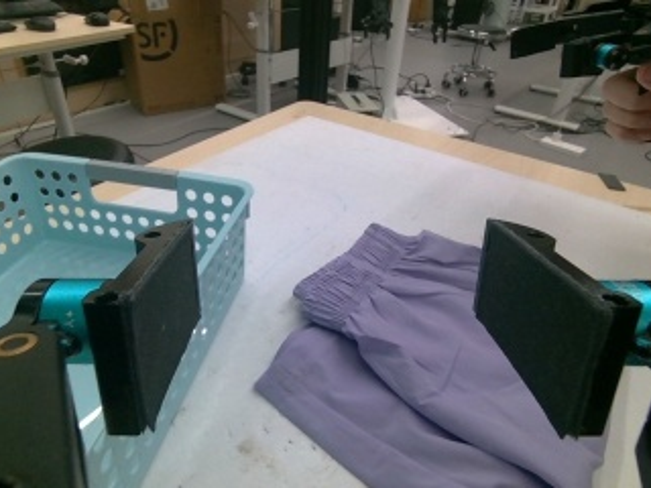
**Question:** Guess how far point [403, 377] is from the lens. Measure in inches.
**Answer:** 10.4 inches

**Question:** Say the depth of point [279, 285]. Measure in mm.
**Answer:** 365 millimetres

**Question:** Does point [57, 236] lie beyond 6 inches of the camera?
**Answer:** yes

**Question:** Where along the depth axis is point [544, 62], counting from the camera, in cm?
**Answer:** 407.4 centimetres

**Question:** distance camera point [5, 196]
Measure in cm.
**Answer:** 32.7 centimetres

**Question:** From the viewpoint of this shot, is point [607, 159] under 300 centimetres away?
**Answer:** yes

